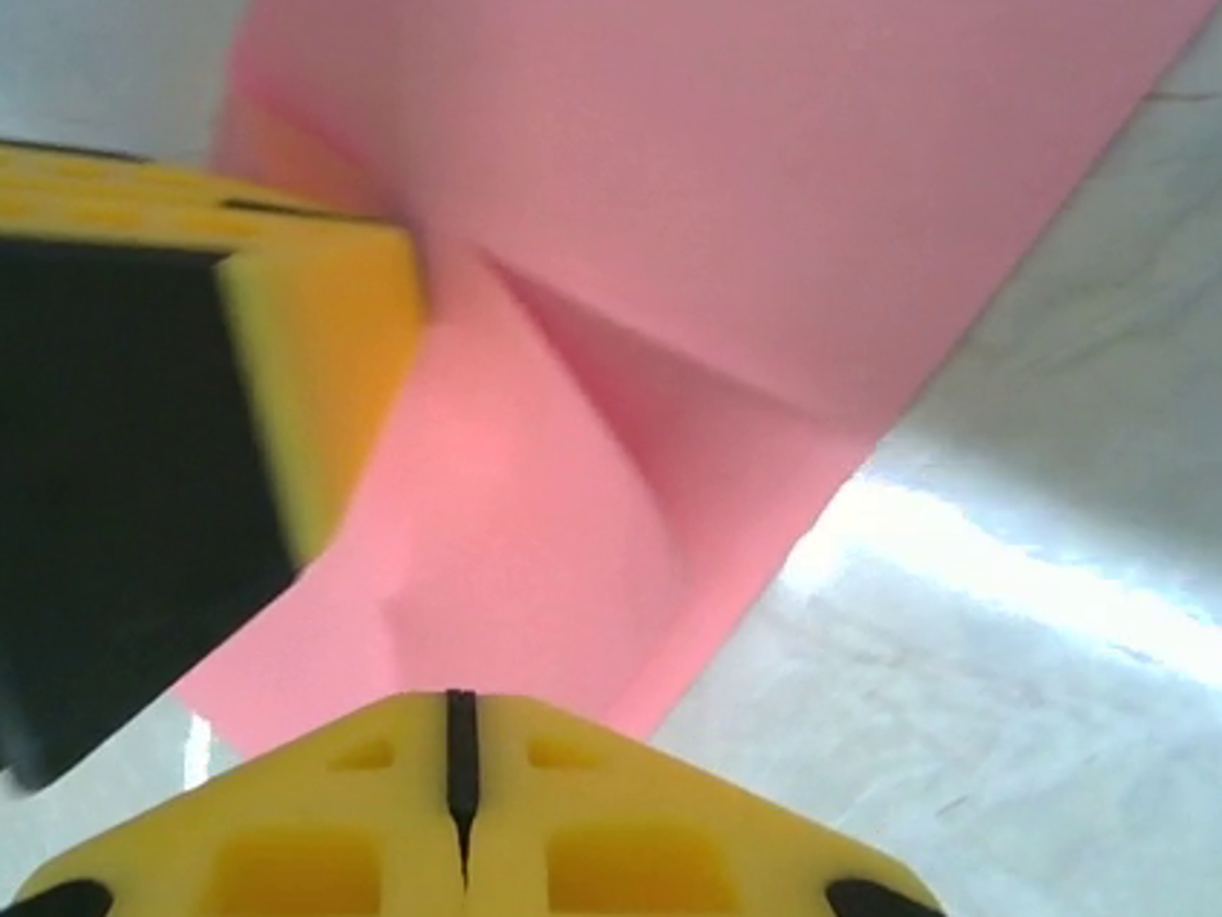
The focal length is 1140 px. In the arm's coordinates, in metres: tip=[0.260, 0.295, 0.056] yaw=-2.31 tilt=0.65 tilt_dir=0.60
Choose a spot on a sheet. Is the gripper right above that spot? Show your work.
Sheet: pixel (837, 12)
Where the gripper would land: (713, 528)
Offset right in the picture ≈ 0.010 m
Offset up in the picture ≈ 0.058 m
Picture right, in the arm's axes = (cos(yaw), sin(yaw)) = (cos(-2.31), sin(-2.31)) = (-0.674, -0.739)
Picture up, in the arm's axes = (-sin(yaw), cos(yaw)) = (0.739, -0.674)
Move = offset right · picture right + offset up · picture up = 0.010 · (-0.674, -0.739) + 0.058 · (0.739, -0.674) = (0.036, -0.046) m
New position = tip + move = (0.260, 0.295) + (0.036, -0.046) = (0.296, 0.249) m
Distance to move = √(0.036² + (-0.046)²) = 0.058 m
Lined up (within 0.02 m)? 0.058 ≥ 0.02, so no
